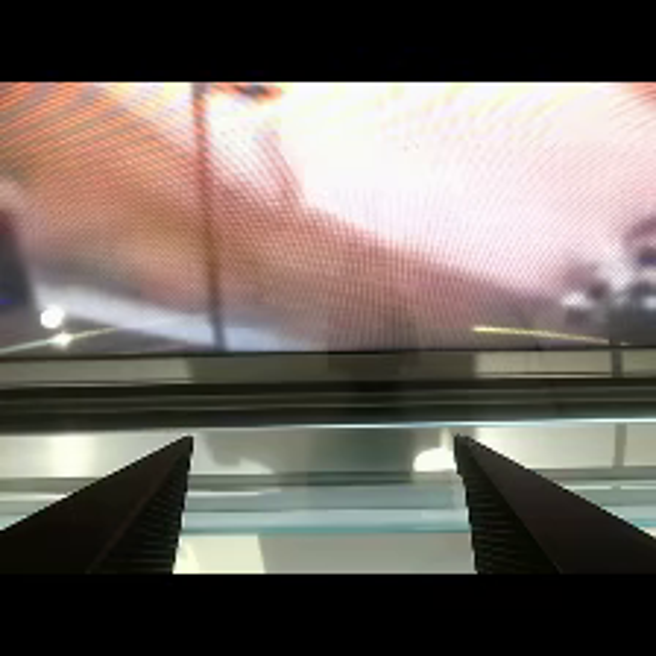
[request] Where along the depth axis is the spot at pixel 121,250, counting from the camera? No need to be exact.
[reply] approx. 10 inches
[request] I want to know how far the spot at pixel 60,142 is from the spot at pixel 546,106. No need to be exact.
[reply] approx. 6 inches
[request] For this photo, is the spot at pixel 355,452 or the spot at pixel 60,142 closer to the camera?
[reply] the spot at pixel 60,142
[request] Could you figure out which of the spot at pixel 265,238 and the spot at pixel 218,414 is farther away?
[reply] the spot at pixel 218,414
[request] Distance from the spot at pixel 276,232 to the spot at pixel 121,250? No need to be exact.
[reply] approx. 2 inches
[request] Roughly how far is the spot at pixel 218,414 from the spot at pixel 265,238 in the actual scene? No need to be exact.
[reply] approx. 3 inches
